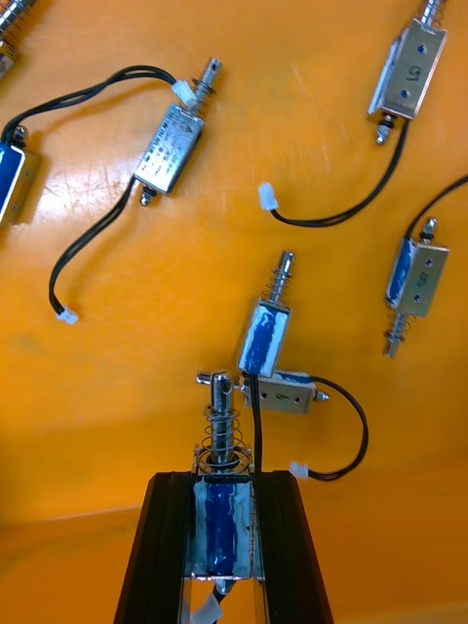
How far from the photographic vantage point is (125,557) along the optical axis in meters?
0.175

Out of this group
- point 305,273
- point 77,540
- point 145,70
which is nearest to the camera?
point 145,70

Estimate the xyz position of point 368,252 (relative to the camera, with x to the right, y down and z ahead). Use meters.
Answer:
(0.062, -0.022, 0.165)

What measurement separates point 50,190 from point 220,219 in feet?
0.232

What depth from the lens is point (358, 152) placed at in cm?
15.4

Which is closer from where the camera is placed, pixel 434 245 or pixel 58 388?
pixel 434 245

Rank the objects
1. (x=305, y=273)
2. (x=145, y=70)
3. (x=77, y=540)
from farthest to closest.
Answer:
1. (x=77, y=540)
2. (x=305, y=273)
3. (x=145, y=70)

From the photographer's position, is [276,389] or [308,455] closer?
[276,389]

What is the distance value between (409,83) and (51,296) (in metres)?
0.155

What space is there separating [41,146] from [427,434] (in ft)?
0.725

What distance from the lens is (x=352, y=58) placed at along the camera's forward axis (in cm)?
14.5

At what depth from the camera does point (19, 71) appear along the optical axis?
5.67 inches

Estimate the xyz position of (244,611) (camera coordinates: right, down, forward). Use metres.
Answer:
(0.007, 0.118, 0.144)

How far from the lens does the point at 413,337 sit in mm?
177

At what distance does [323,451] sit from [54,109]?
7.54 inches

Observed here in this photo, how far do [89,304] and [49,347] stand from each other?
2.9cm

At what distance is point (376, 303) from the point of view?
6.77 inches

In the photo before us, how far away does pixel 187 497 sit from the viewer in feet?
0.295

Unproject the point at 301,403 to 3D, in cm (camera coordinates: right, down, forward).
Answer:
(3.4, 4.4, 16.9)

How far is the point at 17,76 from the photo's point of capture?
0.144 metres

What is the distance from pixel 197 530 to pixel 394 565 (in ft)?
0.354

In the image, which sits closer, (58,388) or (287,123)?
(287,123)

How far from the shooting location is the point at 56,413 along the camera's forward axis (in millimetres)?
184
